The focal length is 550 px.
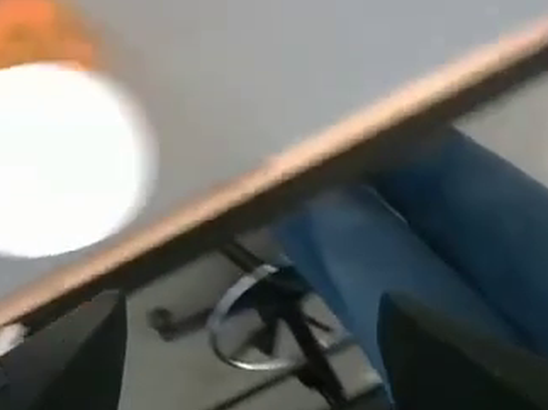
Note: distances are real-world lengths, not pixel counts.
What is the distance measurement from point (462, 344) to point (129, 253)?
0.531ft

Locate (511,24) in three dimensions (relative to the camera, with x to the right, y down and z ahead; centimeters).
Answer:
(9.1, -7.0, 22.6)

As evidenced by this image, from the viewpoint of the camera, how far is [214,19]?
173 mm

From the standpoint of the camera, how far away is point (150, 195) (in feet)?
0.68

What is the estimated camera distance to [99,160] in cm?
11.4

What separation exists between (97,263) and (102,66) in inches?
3.34

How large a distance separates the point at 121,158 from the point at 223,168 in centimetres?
10.0

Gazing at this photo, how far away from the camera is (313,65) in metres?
0.20

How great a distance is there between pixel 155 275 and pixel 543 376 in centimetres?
18.2

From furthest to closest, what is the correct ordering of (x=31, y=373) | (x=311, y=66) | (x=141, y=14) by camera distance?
(x=311, y=66), (x=141, y=14), (x=31, y=373)

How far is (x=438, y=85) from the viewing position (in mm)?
231

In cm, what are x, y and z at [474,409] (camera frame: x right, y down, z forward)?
(2.7, 2.8, 7.8)

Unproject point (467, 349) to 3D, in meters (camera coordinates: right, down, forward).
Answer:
(0.027, 0.021, 0.081)

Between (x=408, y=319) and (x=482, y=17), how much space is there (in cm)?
16.2

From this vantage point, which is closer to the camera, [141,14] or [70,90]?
[70,90]

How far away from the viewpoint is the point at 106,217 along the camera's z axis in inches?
4.73

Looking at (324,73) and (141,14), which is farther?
(324,73)

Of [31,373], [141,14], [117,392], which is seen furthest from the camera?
[141,14]

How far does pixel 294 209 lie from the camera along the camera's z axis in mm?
242

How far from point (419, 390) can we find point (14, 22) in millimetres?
124

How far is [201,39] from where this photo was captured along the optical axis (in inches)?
6.93

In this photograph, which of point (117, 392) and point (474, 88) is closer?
point (117, 392)

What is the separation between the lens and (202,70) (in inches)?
7.20
